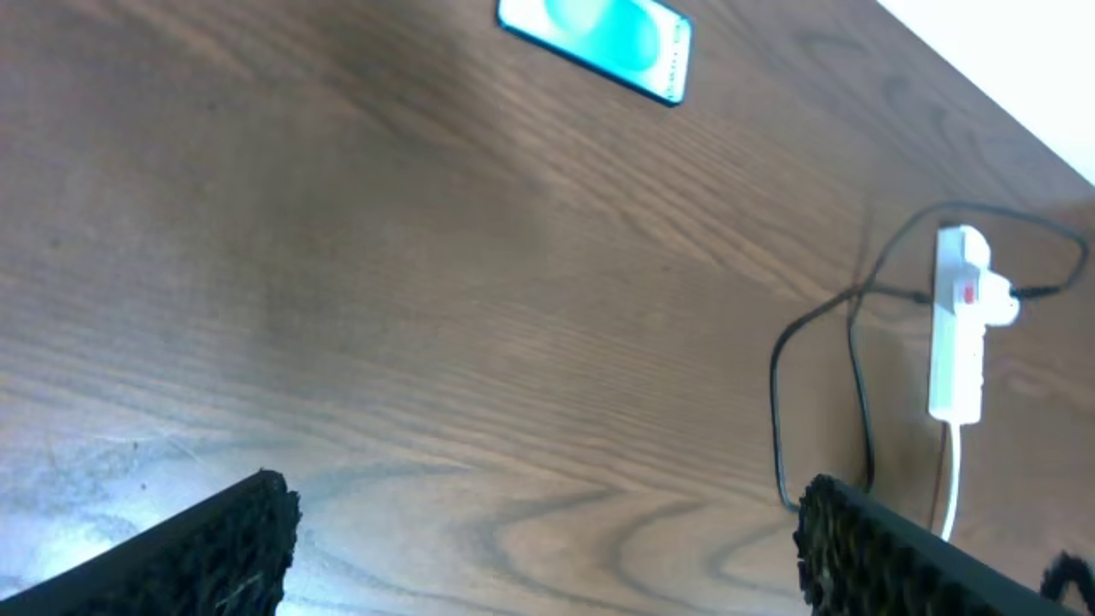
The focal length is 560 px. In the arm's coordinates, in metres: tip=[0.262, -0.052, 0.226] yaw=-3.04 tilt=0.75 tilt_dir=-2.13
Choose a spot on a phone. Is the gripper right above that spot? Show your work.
Phone: at (625, 36)
Where the gripper would land: (332, 414)
Error right in the image ~ 0.183 m
Error up in the image ~ 0.264 m
Image right, in the arm's axes = (cos(yaw), sin(yaw)) = (cos(-3.04), sin(-3.04)) = (-0.995, -0.101)
Image up, in the arm's axes = (-sin(yaw), cos(yaw)) = (0.101, -0.995)
Move = error right * image right + error up * image up = 0.183 * (-0.995, -0.101) + 0.264 * (0.101, -0.995) = (-0.155, -0.281) m
Goal = tip + move = (0.262, -0.052) + (-0.155, -0.281) = (0.107, -0.333) m
Distance to move = sqrt((-0.155)**2 + (-0.281)**2) = 0.321 m
Lined up (within 0.02 m)? 0.321 >= 0.02, so no
